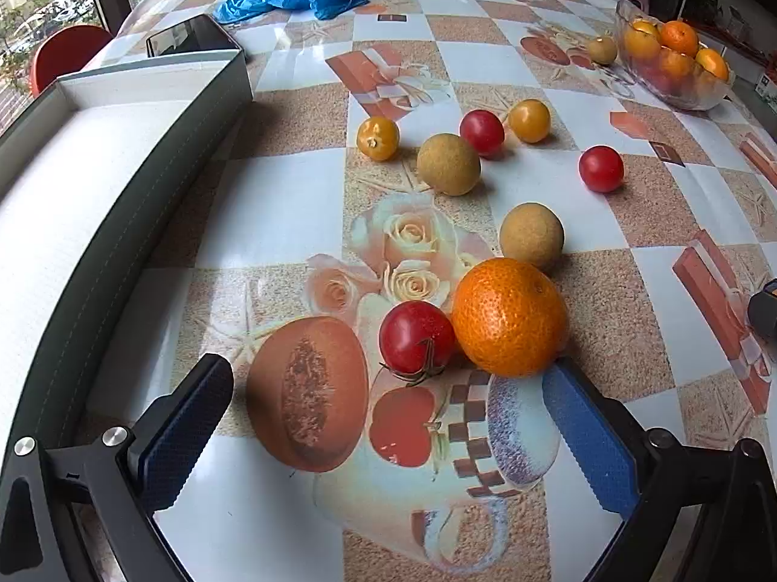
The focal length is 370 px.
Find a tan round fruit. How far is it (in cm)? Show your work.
Position in the image: (447, 163)
Edges: (423, 143), (474, 185)
Span in pixels = sqrt((474 - 423)**2 + (185 - 143)**2) = 66 px
Physical span ~ 2.7 cm
Distance from the camera = focal length * physical span / span in pixels = 370 * 2.7 / 66 = 15.1 cm
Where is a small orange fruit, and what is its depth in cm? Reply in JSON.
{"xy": [510, 321], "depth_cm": 9.5}
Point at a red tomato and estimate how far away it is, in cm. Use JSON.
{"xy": [601, 165], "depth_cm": 15.0}
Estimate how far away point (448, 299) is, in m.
0.13
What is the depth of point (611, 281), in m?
0.13
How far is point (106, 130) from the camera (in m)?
0.20
